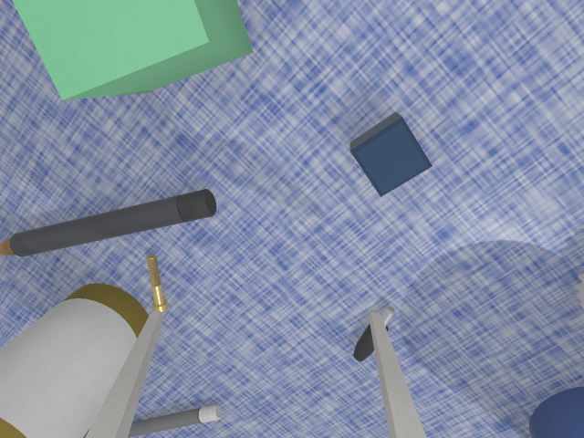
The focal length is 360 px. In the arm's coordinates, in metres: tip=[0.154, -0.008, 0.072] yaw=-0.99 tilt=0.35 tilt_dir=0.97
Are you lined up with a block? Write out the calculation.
Block: pixel (390, 154)
Spot straight below the gripper: (286, 256)
Error right in the picture ≈ 0.043 m
Error up in the picture ≈ 0.056 m
Picture right, in the arm's axes = (cos(yaw), sin(yaw)) = (cos(-0.99), sin(-0.99)) = (0.549, -0.836)
Picture up, in the arm's axes = (-sin(yaw), cos(yaw)) = (0.836, 0.549)
Move = error right × picture right + error up × picture up = 0.043 × (0.549, -0.836) + 0.056 × (0.836, 0.549) = (0.070, -0.005) m
Target = tip + move = (0.154, -0.008) + (0.070, -0.005) = (0.224, -0.013) m
Length of the move = √(0.070² + (-0.005)²) = 0.070 m
Lined up (within 0.02 m)? 0.070 ≥ 0.02, so no
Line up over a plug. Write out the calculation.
Plug: pixel (366, 337)
Spot straight below the gripper: (286, 256)
Error right in the picture ≈ 0.041 m
Error up in the picture ≈ -0.038 m
Picture right, in the arm's axes = (cos(yaw), sin(yaw)) = (cos(-0.99), sin(-0.99)) = (0.549, -0.836)
Picture up, in the arm's axes = (-sin(yaw), cos(yaw)) = (0.836, 0.549)
Move = error right × picture right + error up × picture up = 0.041 × (0.549, -0.836) + (-0.038) × (0.836, 0.549) = (-0.009, -0.055) m
Target = tip + move = (0.154, -0.008) + (-0.009, -0.055) = (0.145, -0.063) m
Length of the move = √((-0.009)² + (-0.055)²) = 0.056 m
Already lined up (within 0.02 m)? 0.056 ≥ 0.02, so no
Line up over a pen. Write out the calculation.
Pen: pixel (174, 421)
Spot straight below the gripper: (286, 256)
Error right in the picture ≈ -0.069 m
Error up in the picture ≈ -0.114 m
Picture right, in the arm's axes = (cos(yaw), sin(yaw)) = (cos(-0.99), sin(-0.99)) = (0.549, -0.836)
Picture up, in the arm's axes = (-sin(yaw), cos(yaw)) = (0.836, 0.549)
Move = error right × picture right + error up × picture up = -0.069 × (0.549, -0.836) + (-0.114) × (0.836, 0.549) = (-0.133, -0.005) m
Target = tip + move = (0.154, -0.008) + (-0.133, -0.005) = (0.021, -0.013) m
Length of the move = √((-0.133)² + (-0.005)²) = 0.133 m
Already lined up (within 0.02 m)? 0.133 ≥ 0.02, so no
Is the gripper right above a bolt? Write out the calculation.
Bolt: pixel (156, 285)
Spot straight below the gripper: (286, 256)
Error right in the picture ≈ -0.068 m
Error up in the picture ≈ -0.019 m
Picture right, in the arm's axes = (cos(yaw), sin(yaw)) = (cos(-0.99), sin(-0.99)) = (0.549, -0.836)
Picture up, in the arm's axes = (-sin(yaw), cos(yaw)) = (0.836, 0.549)
Move = error right × picture right + error up × picture up = -0.068 × (0.549, -0.836) + (-0.019) × (0.836, 0.549) = (-0.053, 0.046) m
Target = tip + move = (0.154, -0.008) + (-0.053, 0.046) = (0.101, 0.038) m
Length of the move = √((-0.053)² + 0.046²) = 0.070 m
Lined up (within 0.02 m)? 0.070 ≥ 0.02, so no
